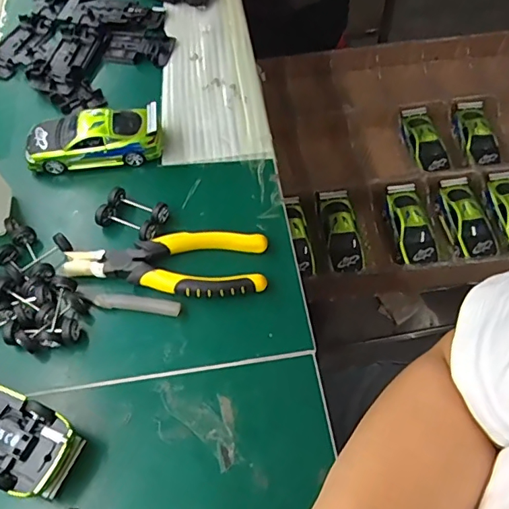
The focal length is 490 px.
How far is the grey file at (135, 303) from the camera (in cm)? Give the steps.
Edge pixels: (79, 295), (180, 312)
Physical size across the view ≈ 8.3 cm
Size in pixels = √((180 − 79)² + (312 − 295)²) = 102 px
Distance = focal length × physical size / size in pixels = 490 × 8.3 / 102 = 39.9 cm
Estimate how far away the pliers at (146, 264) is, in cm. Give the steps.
Edge pixels: (64, 274), (264, 276)
Physical size across the view ≈ 16.5 cm
Size in pixels = √((264 − 64)² + (276 − 274)²) = 200 px
Distance = focal length × physical size / size in pixels = 490 × 16.5 / 200 = 40.4 cm
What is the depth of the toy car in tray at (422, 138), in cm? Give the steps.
Edge pixels: (407, 108), (437, 171)
Physical size across the view ≈ 10.7 cm
Size in pixels = √((437 − 407)² + (171 − 108)²) = 70 px
Distance = focal length × physical size / size in pixels = 490 × 10.7 / 70 = 74.9 cm
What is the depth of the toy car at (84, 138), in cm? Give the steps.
Edge pixels: (25, 148), (161, 133)
Physical size across the view ≈ 13.0 cm
Size in pixels = √((161 − 25)² + (148 − 133)²) = 137 px
Distance = focal length × physical size / size in pixels = 490 × 13.0 / 137 = 46.5 cm
